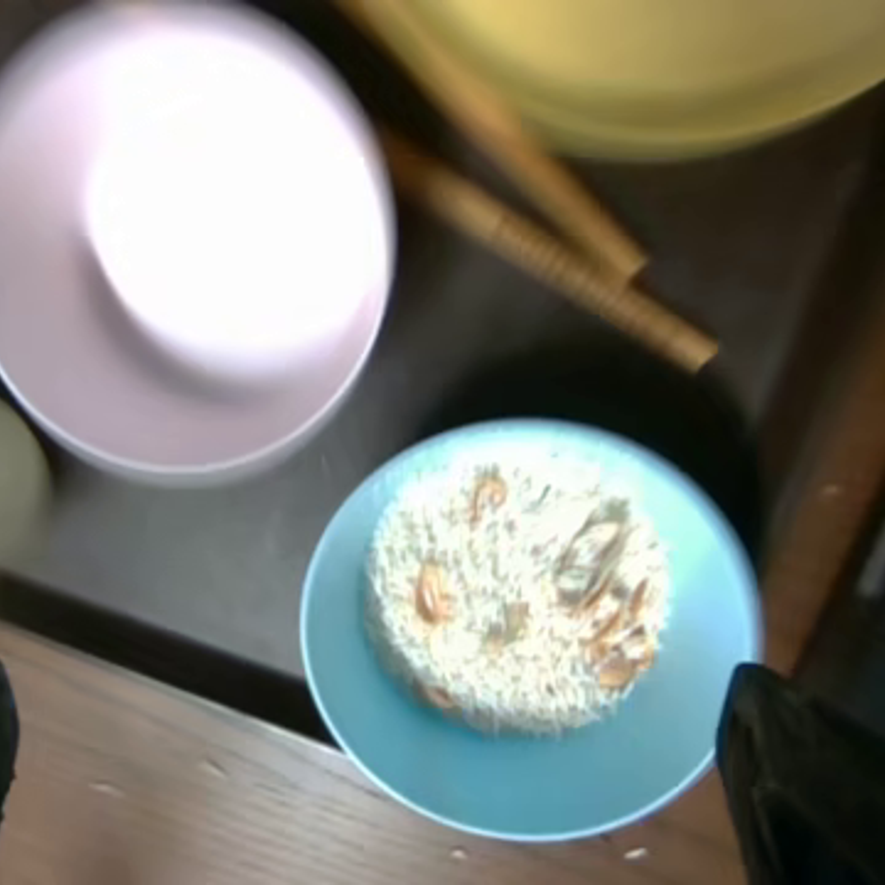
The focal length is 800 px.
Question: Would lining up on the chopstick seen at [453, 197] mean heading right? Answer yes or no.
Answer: yes

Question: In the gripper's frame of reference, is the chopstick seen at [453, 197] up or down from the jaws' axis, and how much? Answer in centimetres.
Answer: up: 3.8 cm

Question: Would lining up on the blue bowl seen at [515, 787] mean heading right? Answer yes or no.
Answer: yes

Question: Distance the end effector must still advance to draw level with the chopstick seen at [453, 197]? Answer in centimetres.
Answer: 17.4 cm

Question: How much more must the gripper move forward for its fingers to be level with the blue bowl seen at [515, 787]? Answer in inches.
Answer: 4.0 in

